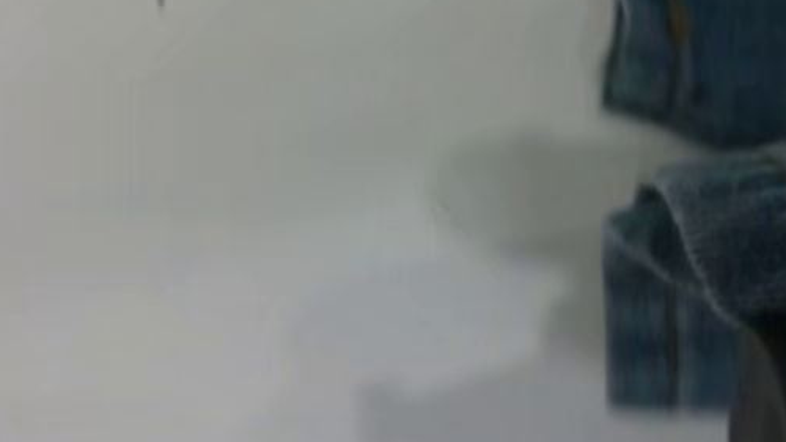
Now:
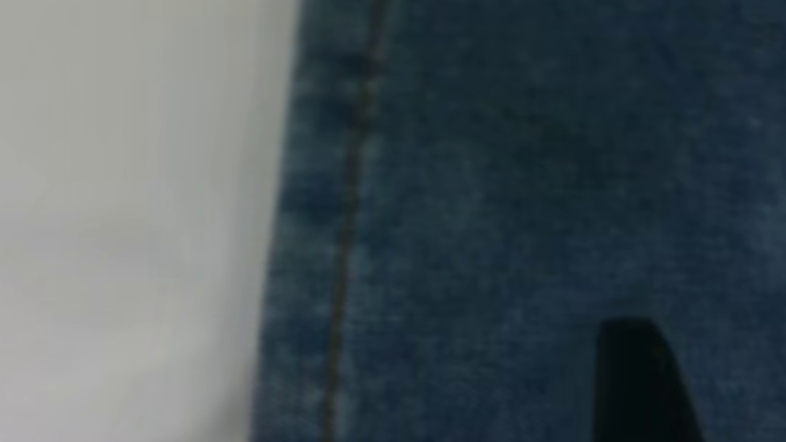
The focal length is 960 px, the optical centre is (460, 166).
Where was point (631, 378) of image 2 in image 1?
on the gripper
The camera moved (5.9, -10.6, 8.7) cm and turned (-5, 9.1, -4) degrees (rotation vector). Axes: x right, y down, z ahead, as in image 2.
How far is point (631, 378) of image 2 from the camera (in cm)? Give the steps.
Same point in image 1: it moves with the camera, so can't triangulate
Depth: about 11.2 cm
